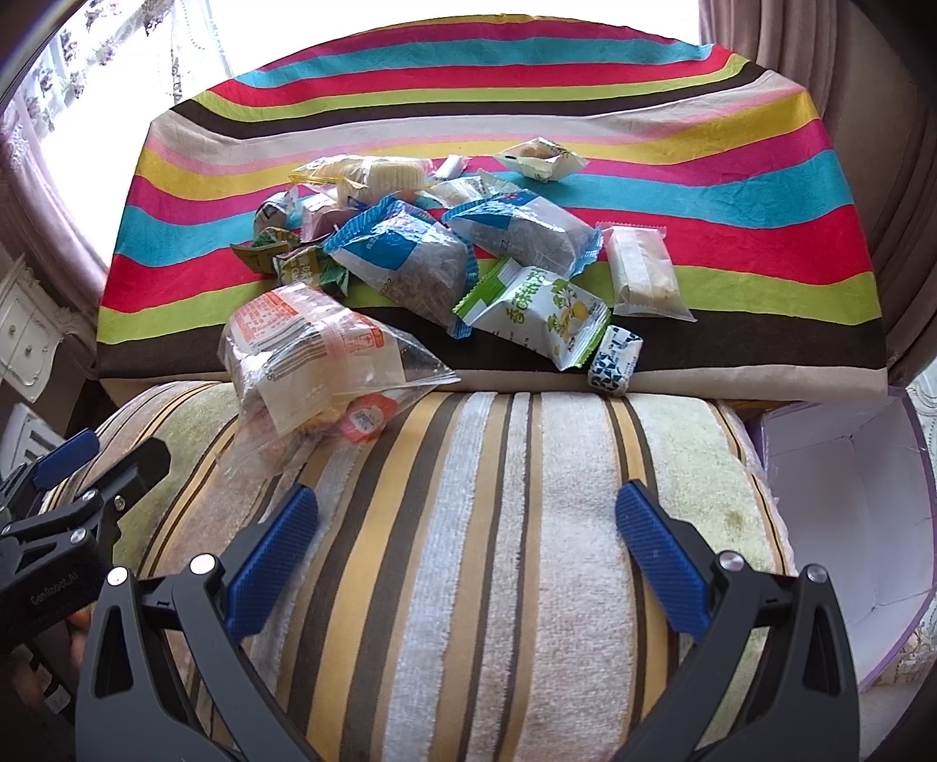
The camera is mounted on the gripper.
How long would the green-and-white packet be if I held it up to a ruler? 6.7 centimetres
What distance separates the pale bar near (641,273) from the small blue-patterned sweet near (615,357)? 6.6 centimetres
